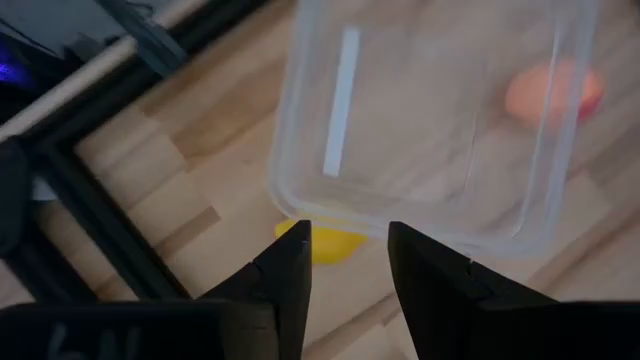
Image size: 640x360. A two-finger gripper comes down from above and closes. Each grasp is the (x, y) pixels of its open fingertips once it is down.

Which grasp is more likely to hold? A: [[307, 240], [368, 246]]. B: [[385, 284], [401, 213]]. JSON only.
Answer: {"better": "A", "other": "misses"}

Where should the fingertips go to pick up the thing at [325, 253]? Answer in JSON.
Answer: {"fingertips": [[327, 276], [340, 203]]}

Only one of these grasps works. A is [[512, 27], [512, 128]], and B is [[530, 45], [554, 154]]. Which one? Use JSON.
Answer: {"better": "B", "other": "slips"}

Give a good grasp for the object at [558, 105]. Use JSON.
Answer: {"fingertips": [[518, 69], [565, 131]]}

